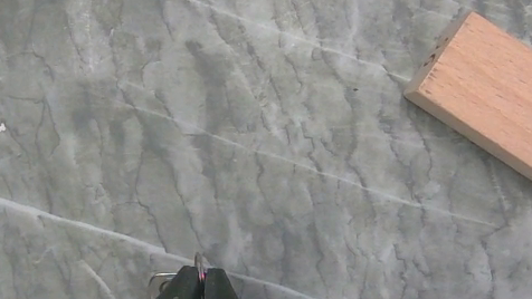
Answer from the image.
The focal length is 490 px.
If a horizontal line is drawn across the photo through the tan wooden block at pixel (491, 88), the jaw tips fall below it.
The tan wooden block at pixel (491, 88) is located 9.6 cm from the end effector's fingertips.
